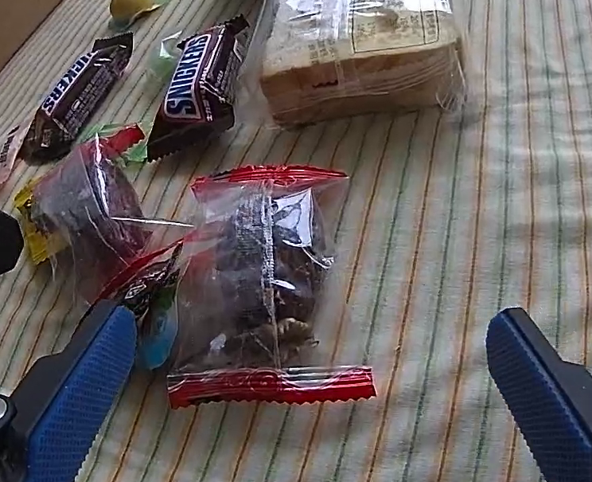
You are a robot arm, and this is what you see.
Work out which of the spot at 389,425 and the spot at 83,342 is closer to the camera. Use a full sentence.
In the comparison between the spot at 389,425 and the spot at 83,342, the closer to the camera is the spot at 83,342.
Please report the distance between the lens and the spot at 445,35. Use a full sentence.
The spot at 445,35 has a depth from the camera of 15.5 centimeters.
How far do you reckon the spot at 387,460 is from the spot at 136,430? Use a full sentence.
Measured point to point, the spot at 387,460 and the spot at 136,430 are 7.7 centimeters apart.
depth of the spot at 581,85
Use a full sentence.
In camera coordinates, the spot at 581,85 has a depth of 17.1 centimeters.
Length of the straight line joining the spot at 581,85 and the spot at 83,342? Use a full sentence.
The direct distance between the spot at 581,85 and the spot at 83,342 works out to 19.8 centimeters.
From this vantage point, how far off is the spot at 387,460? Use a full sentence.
From where the picture was taken, the spot at 387,460 is about 12.4 centimeters away.
